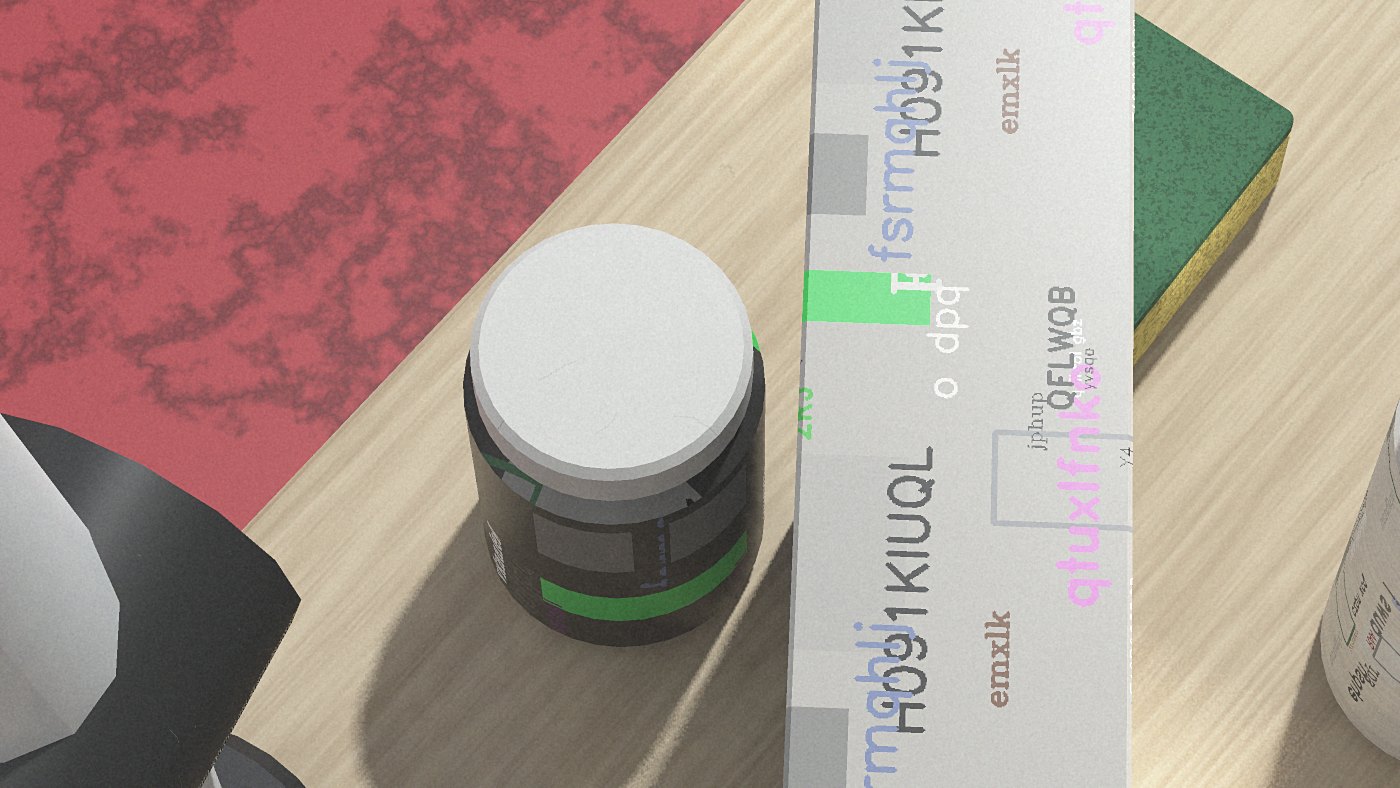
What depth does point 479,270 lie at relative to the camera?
166.5 centimetres

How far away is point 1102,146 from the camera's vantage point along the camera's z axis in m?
0.651

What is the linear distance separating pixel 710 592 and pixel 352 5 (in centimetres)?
82.2

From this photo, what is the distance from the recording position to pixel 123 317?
1.659 meters

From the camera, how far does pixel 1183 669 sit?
95.1cm

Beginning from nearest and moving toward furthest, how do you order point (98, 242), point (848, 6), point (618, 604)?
point (848, 6)
point (618, 604)
point (98, 242)

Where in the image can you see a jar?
(617,434)

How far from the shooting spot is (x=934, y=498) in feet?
2.055

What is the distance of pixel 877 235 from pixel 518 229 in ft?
3.392

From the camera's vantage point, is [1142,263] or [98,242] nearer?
[1142,263]

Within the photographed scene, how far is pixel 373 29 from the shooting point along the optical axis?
1.712m

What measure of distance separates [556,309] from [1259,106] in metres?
0.197

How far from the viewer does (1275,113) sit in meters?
0.972

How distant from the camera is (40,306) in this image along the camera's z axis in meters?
1.661

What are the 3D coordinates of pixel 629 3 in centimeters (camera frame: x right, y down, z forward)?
(-3.0, -16.5, 171.6)

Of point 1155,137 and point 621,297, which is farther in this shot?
point 1155,137

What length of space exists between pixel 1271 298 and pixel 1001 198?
35.4 cm

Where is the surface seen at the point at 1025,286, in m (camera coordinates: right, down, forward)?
(0.051, -0.017, 0.641)
